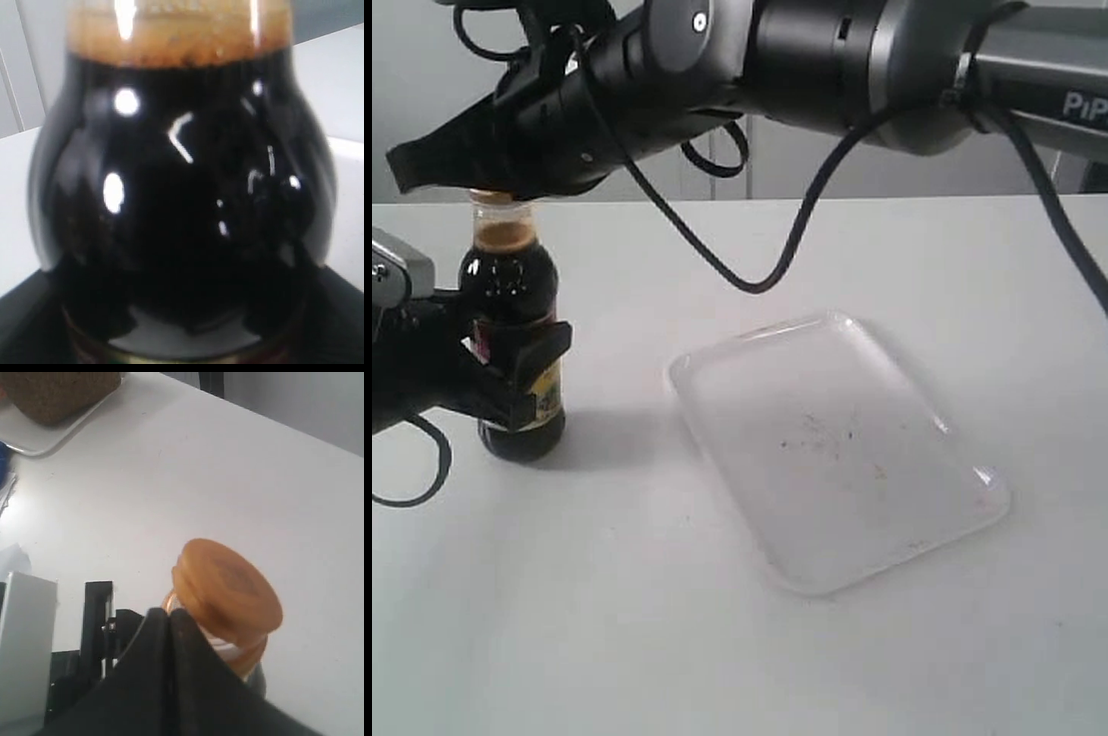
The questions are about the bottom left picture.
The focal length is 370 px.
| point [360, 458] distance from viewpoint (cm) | 49.3 |
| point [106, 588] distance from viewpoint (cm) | 25.8 |
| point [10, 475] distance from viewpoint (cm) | 50.3 |
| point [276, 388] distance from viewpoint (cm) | 103.5 |
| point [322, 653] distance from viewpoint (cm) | 35.5 |
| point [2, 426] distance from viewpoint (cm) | 57.7 |
